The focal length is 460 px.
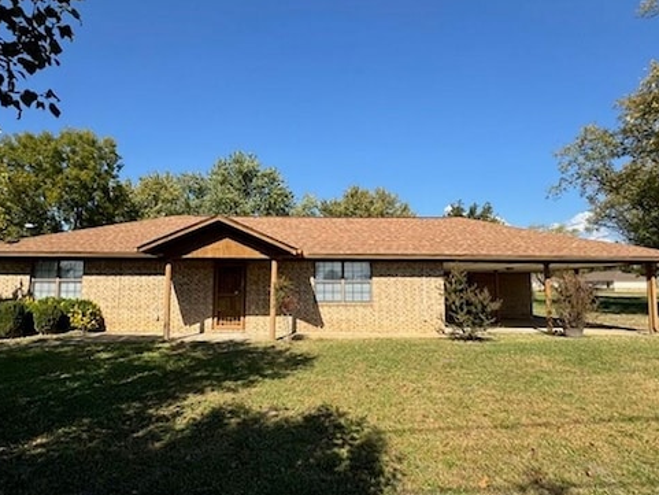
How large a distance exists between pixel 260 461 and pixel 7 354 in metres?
8.97

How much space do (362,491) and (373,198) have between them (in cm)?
3976

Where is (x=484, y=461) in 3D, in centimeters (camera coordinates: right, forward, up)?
(161, 483, -223)

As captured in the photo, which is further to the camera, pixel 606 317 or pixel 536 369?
pixel 606 317

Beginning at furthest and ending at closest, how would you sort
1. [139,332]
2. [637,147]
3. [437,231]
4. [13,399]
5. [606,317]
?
[637,147], [606,317], [437,231], [139,332], [13,399]

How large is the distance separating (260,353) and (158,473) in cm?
679

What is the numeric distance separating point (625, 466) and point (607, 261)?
12.9 m

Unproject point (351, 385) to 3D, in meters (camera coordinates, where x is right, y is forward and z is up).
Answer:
(0.37, 7.84, -2.36)

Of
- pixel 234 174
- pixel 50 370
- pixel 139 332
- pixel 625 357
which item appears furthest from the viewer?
pixel 234 174

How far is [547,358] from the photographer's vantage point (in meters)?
10.4

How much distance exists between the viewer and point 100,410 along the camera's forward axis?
248 inches

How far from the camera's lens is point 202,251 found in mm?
13758

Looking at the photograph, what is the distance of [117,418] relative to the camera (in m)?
5.98

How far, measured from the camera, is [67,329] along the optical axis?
14.4 meters

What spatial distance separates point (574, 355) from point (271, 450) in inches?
335

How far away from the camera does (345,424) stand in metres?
5.89

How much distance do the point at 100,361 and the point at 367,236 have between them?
10.2m

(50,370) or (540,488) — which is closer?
(540,488)

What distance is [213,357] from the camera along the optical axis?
34.7 feet

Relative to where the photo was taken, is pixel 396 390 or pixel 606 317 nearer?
pixel 396 390

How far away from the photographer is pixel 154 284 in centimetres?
1527

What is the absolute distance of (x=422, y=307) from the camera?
50.9 ft

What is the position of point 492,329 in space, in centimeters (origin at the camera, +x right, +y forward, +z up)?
(551, 1581, -279)
